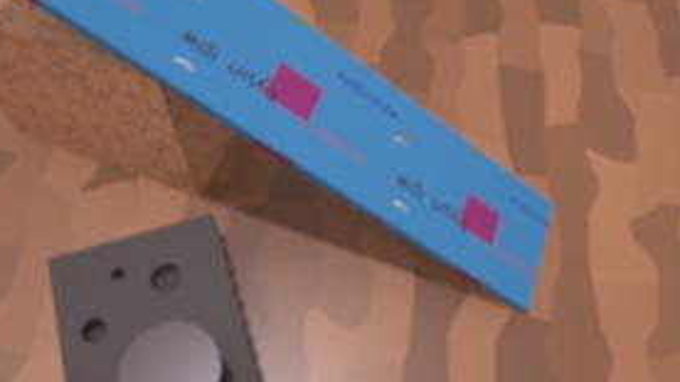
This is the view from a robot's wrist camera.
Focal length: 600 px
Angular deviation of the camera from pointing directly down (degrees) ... 29
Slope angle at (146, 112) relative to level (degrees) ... 90
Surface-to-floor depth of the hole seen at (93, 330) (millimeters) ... 8
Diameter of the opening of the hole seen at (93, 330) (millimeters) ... 8
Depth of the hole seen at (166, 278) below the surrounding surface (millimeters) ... 5
